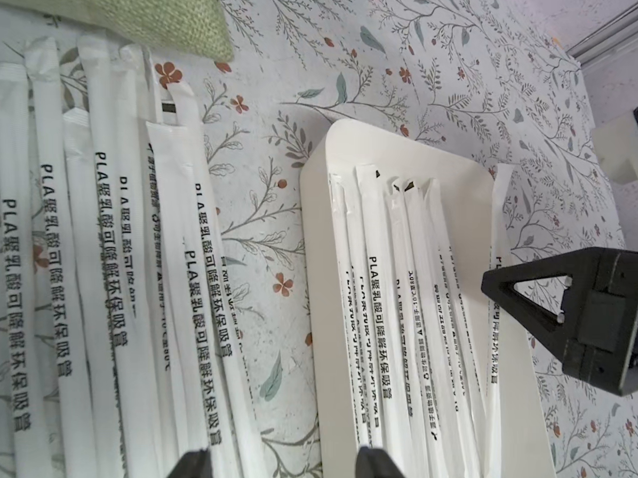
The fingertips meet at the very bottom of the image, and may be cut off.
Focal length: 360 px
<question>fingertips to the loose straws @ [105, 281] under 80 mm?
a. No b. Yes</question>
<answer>a. No</answer>
